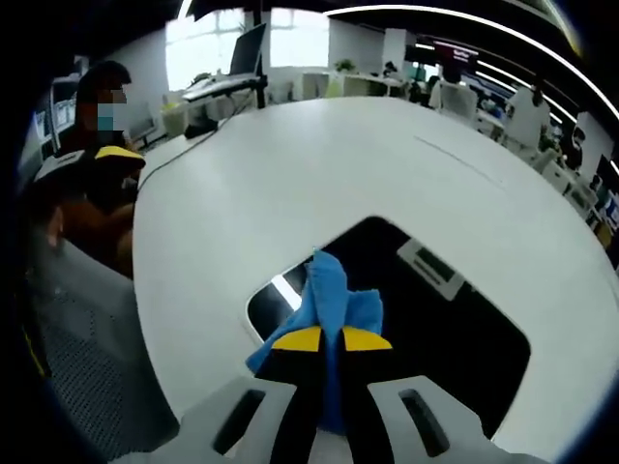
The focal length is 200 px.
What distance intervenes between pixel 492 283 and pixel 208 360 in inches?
10.46

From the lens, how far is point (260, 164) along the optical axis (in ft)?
0.934

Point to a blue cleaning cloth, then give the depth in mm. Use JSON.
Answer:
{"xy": [334, 290], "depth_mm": 120}

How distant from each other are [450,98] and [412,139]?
176.9 cm

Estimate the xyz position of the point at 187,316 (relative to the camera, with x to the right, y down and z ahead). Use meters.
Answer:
(-0.107, 0.064, 0.130)

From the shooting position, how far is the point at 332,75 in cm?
298.4

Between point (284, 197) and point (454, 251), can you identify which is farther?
point (284, 197)

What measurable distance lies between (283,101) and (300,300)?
541.8 cm

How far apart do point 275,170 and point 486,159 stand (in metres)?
0.555

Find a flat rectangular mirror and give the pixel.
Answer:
[435,309]

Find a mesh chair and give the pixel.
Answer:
[77,338]

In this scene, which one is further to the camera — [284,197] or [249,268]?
[284,197]

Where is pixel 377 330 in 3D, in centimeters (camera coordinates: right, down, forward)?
(3.7, 6.0, 11.9)

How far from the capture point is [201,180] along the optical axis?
261mm

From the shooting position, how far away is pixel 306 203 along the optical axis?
22.3 cm

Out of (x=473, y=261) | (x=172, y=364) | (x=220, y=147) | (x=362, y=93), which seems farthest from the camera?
(x=362, y=93)

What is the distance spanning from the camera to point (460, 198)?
25.0cm

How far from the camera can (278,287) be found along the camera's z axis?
149 mm

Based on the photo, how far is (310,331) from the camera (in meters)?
0.099

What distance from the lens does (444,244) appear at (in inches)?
7.43
